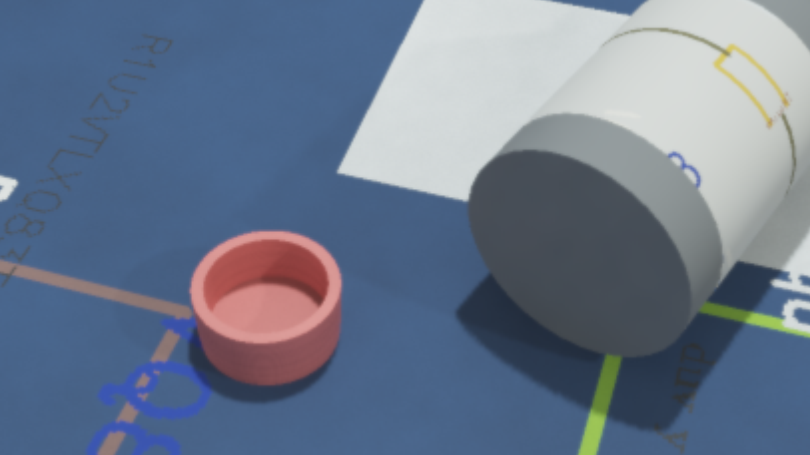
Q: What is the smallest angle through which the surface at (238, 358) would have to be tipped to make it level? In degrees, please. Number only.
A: 88
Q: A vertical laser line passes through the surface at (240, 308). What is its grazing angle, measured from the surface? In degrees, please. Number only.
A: 90
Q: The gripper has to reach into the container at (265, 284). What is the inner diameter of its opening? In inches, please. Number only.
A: 1.2
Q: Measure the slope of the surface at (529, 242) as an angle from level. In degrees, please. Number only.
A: 90
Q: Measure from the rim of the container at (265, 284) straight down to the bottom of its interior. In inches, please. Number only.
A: 0.5
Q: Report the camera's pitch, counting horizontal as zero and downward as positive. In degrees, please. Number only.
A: 46
